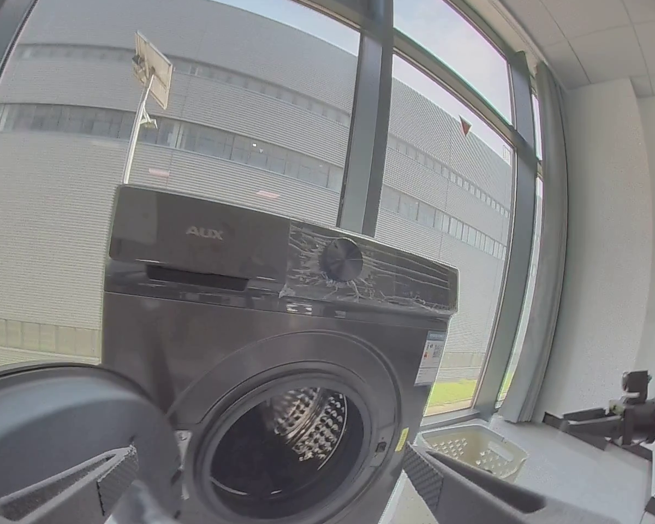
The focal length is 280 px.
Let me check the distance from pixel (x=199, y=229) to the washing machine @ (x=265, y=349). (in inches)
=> 6.9
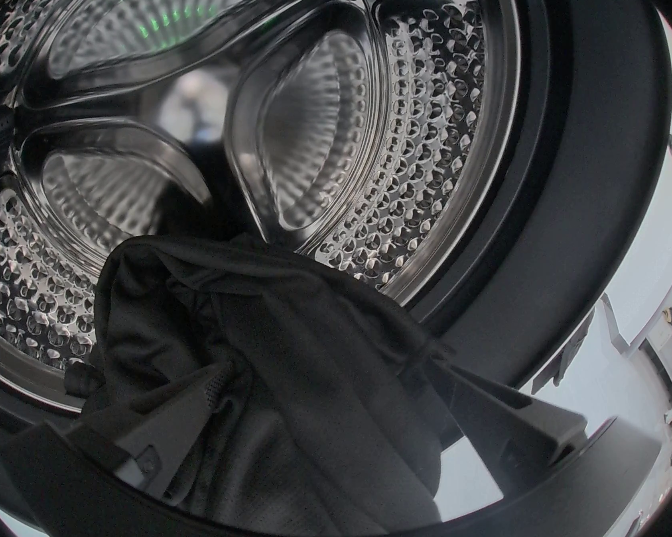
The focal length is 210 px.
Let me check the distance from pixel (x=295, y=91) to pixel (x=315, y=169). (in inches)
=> 4.5
